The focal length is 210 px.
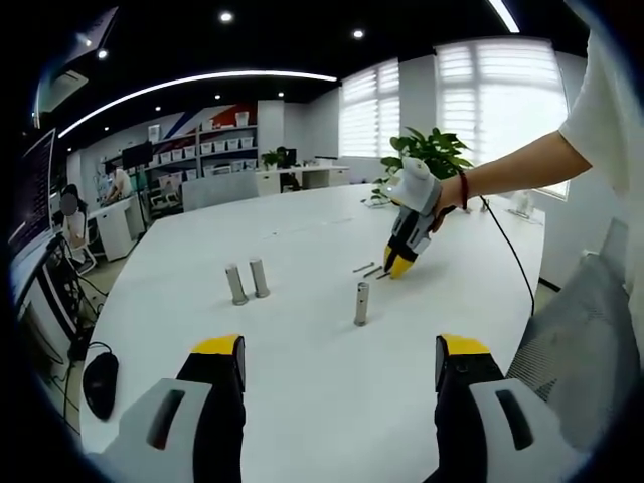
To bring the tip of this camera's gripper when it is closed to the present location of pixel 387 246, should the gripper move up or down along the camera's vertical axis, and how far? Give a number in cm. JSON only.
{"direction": "up", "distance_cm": 5.8}

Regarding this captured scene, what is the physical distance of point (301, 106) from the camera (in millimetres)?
4670

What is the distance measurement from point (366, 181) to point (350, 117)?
1.385 m

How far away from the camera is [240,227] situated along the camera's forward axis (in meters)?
0.629

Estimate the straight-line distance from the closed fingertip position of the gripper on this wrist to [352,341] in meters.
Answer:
0.143

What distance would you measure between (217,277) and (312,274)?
19.0 centimetres

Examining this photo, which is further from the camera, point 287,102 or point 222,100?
point 287,102

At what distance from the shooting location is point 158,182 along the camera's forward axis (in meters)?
3.342

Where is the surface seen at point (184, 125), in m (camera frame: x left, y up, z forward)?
(3.573, 2.847, 3.471)

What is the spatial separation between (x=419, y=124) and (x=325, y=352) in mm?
2988

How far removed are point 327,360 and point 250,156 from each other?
511.3 cm

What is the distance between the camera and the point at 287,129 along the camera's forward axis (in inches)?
185.05

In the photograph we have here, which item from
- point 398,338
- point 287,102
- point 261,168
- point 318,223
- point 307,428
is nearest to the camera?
point 307,428

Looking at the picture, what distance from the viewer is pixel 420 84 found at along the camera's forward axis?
211.5cm

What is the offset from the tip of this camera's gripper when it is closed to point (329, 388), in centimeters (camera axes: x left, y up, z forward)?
(1.0, -8.8, 6.8)

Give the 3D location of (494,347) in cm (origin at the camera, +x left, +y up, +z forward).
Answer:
(-21.3, -13.7, 20.4)

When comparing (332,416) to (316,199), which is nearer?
(332,416)

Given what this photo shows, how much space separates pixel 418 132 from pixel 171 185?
192.85 inches

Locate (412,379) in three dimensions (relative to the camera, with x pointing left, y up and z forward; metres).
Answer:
(-0.082, -0.145, 0.187)

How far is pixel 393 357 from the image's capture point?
8.59 inches

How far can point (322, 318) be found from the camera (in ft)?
0.929

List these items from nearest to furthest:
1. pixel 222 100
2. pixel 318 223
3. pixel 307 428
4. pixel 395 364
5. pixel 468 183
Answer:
pixel 307 428
pixel 395 364
pixel 468 183
pixel 318 223
pixel 222 100

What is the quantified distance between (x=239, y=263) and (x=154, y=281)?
0.215 m

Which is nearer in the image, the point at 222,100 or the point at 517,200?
the point at 517,200

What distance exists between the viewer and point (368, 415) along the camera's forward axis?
154 millimetres

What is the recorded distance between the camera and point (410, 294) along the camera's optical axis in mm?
330

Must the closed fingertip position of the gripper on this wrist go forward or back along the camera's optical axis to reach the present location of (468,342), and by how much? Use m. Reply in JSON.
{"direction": "back", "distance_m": 0.030}
